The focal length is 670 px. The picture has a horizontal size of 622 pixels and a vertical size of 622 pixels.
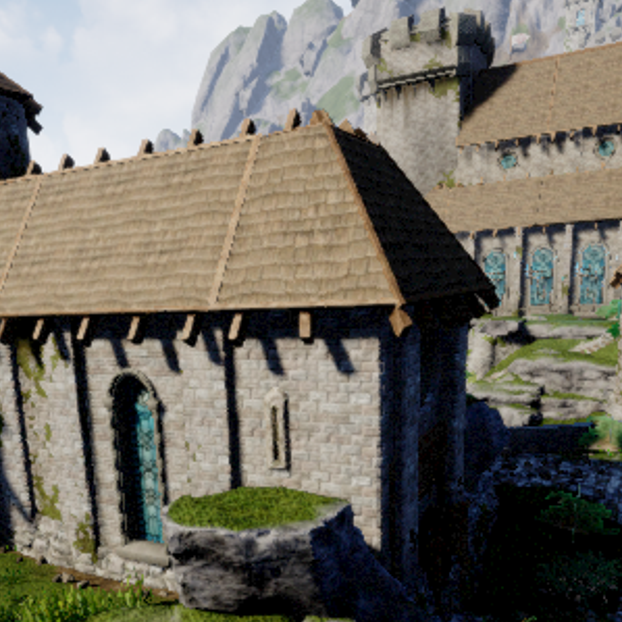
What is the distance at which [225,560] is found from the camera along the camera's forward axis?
29.0 feet

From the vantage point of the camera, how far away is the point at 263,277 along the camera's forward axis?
1211cm

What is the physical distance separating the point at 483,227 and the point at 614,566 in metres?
35.0

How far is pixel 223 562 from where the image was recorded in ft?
29.1

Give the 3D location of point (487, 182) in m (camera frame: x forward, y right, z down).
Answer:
(52.15, 12.21, -8.56)

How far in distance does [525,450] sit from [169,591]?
623 inches

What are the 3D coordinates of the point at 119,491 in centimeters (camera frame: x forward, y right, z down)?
(1406, -431, 403)

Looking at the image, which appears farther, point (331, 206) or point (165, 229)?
point (165, 229)

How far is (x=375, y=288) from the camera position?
11.1 meters

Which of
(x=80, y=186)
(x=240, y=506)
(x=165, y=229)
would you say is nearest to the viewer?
(x=240, y=506)

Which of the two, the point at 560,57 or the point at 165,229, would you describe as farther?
the point at 560,57

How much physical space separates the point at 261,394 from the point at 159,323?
8.72 ft

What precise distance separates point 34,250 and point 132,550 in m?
7.18

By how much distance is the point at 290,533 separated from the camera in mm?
8679

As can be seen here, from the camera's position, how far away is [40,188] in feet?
53.3

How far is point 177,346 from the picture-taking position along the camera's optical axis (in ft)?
43.4

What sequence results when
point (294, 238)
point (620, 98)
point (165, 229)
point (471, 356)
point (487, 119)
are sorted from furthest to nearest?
point (487, 119)
point (620, 98)
point (471, 356)
point (165, 229)
point (294, 238)

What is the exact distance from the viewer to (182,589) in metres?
9.09

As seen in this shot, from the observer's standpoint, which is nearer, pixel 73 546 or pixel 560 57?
pixel 73 546

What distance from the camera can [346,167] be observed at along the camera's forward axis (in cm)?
1260

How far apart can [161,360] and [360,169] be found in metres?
5.31

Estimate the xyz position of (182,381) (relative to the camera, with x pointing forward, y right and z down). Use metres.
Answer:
(13.01, -2.60, 1.43)

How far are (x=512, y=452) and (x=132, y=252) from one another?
16.9 meters
